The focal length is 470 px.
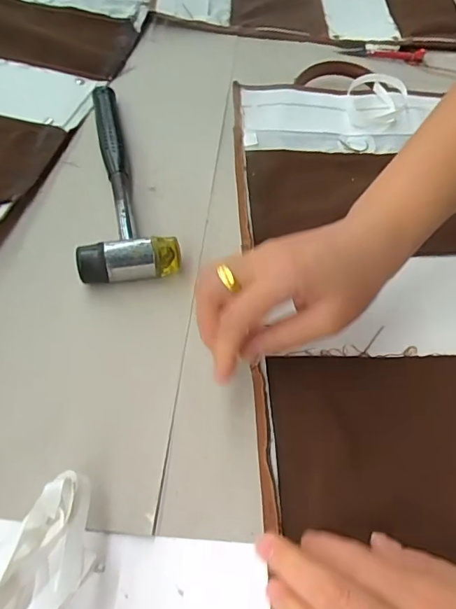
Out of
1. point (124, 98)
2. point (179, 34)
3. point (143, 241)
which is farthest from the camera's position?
point (179, 34)

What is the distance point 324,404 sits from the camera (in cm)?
28.8

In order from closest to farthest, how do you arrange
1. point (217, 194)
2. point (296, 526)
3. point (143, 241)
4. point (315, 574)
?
point (315, 574) → point (296, 526) → point (143, 241) → point (217, 194)

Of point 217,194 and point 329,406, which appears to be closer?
point 329,406

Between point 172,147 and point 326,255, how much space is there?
0.765ft

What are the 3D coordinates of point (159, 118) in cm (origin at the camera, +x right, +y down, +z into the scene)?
(-6.6, -17.7, 44.5)

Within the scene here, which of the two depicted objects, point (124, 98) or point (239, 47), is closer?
point (124, 98)

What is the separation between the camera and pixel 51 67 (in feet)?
1.55

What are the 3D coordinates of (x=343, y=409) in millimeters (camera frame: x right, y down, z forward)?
(71, 65, 287)

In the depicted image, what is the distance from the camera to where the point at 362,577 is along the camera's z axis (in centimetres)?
19.4

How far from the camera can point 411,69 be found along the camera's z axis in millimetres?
551

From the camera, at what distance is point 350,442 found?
27.4 cm

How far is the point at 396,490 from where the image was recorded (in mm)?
258

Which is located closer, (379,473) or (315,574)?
(315,574)

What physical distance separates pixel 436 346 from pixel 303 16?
0.49 metres

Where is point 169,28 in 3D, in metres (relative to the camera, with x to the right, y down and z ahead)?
(-0.069, -0.325, 0.550)

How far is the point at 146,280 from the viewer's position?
33.5 cm

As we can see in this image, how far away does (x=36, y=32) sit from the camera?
0.50 metres

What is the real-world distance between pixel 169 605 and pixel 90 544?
1.95 inches

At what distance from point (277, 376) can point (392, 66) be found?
0.45 m

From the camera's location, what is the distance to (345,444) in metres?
0.27

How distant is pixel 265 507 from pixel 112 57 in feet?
1.53

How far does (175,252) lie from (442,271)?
0.672 feet
